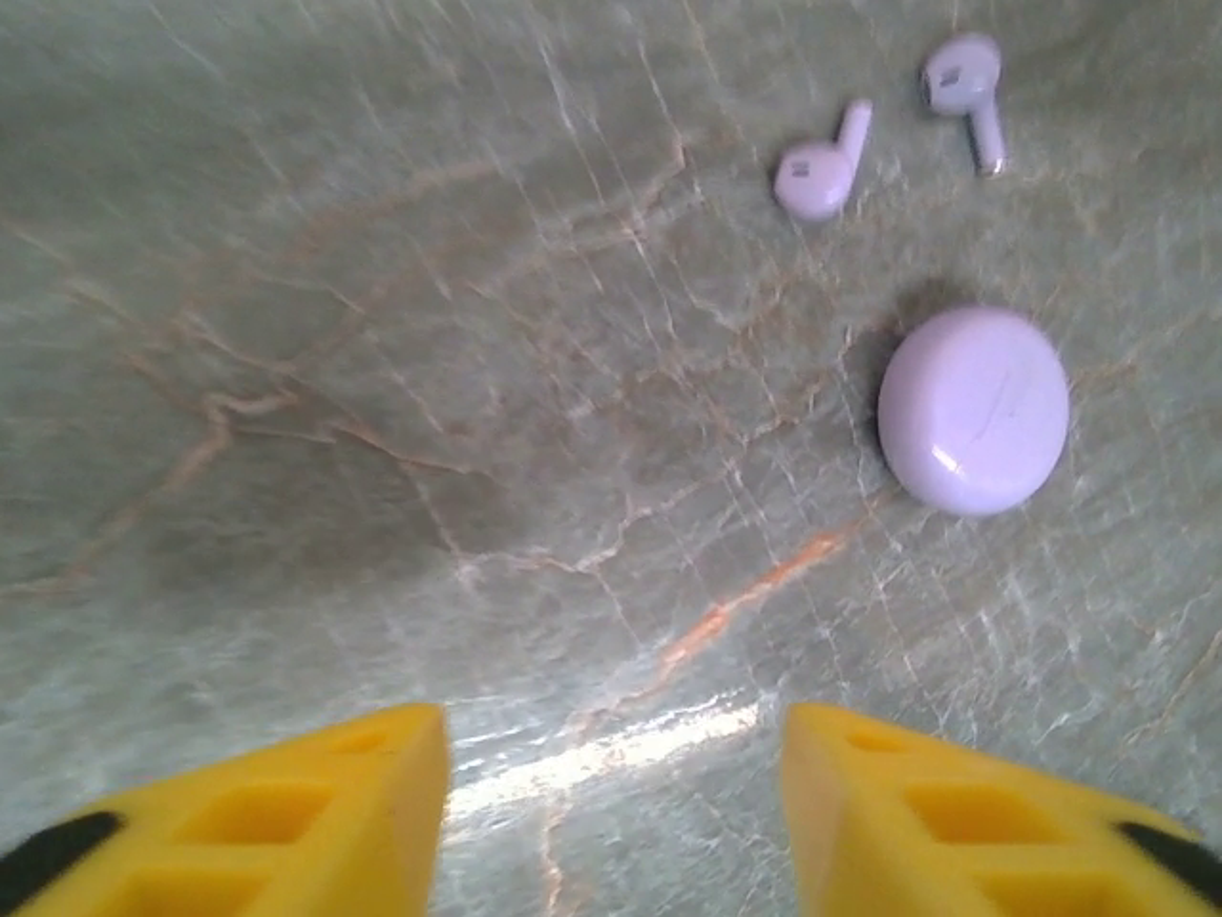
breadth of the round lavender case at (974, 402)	46 millimeters
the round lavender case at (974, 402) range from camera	167 millimeters
